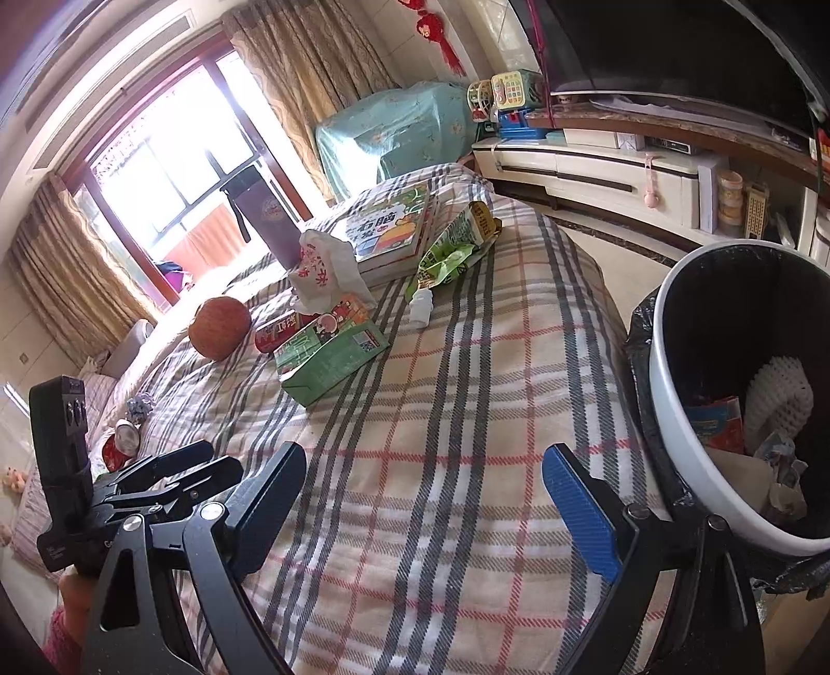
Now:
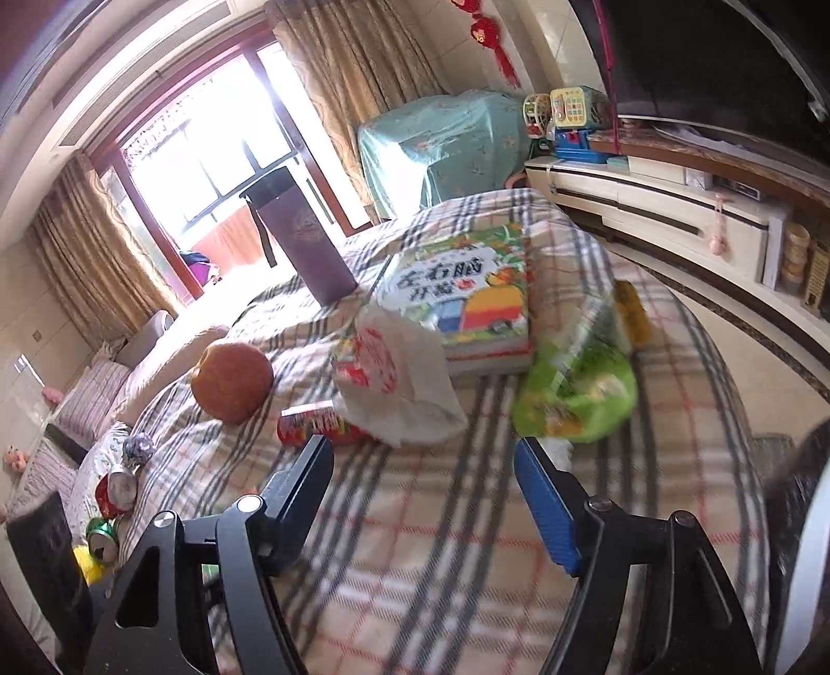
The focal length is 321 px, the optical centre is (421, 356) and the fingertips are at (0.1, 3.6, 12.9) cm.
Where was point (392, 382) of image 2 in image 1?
[323, 275]
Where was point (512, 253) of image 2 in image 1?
[417, 204]
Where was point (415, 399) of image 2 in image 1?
[339, 285]
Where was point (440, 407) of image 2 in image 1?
[357, 294]
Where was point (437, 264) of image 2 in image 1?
[366, 221]
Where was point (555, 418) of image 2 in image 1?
[421, 279]
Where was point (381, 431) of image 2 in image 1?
[319, 307]
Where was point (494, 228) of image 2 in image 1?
[409, 192]
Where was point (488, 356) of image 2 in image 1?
[390, 263]
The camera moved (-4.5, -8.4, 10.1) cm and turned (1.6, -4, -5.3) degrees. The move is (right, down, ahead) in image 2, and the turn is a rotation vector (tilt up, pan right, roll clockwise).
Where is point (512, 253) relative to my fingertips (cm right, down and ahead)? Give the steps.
In image 1: (417, 204)
Lens distortion: too large to triangulate
Depth ≈ 26.8 cm
Right of the camera ≈ 8.1 cm
Down from the camera ≈ -9.2 cm
Offset = (right, down, depth) - fingertips = (8.1, -9.2, 26.8) - (0.1, 3.6, 12.9) = (8.0, -12.8, 13.9) cm
Between the fingers? no
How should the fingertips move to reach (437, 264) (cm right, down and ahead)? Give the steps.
In image 1: (366, 221)
Lens distortion: too large to triangulate
Depth ≈ 30.7 cm
Right of the camera ≈ 1.6 cm
Down from the camera ≈ -9.1 cm
Offset = (right, down, depth) - fingertips = (1.6, -9.1, 30.7) - (0.1, 3.6, 12.9) = (1.5, -12.7, 17.8) cm
Between the fingers? no
